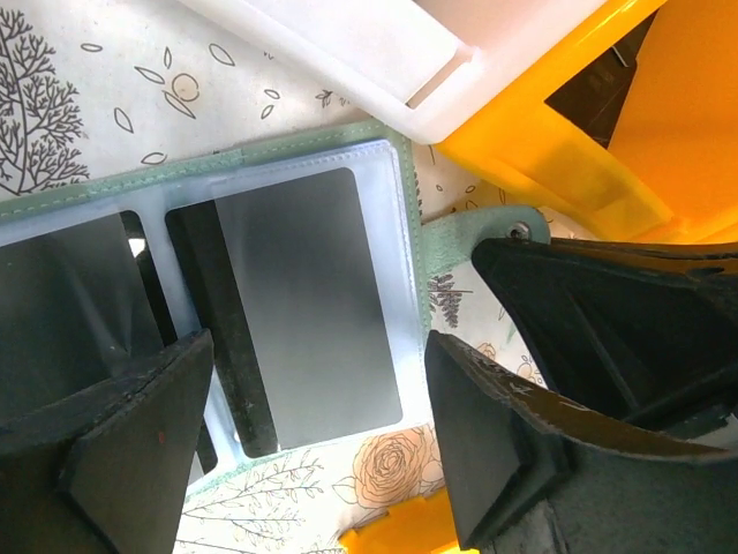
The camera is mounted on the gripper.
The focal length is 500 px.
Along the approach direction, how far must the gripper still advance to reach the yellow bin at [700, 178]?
Around 70 millimetres forward.

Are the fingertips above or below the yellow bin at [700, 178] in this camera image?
In the camera image, the fingertips are below the yellow bin at [700, 178].

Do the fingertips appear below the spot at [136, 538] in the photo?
No.

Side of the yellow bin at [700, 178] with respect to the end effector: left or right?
Right, I think.

